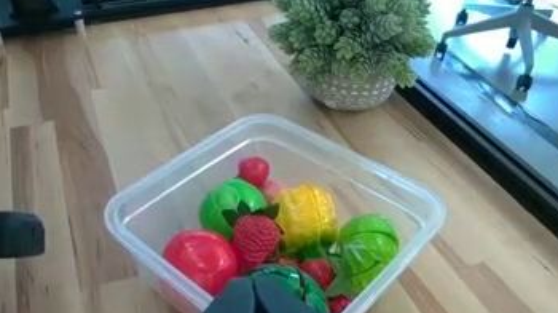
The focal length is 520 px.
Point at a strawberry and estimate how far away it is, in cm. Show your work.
Pixel: (255, 230)
Edge pixels: (232, 240), (278, 228)
Size in pixels = sqrt((278 - 232)^2 + (240 - 228)^2) = 48 px
Physical size: about 3.2 cm
Distance from the camera = focal length * physical size / size in pixels = 520 * 3.2 / 48 = 34.7 cm
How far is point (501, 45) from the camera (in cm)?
270.6
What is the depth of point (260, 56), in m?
0.63
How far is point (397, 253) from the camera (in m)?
0.34
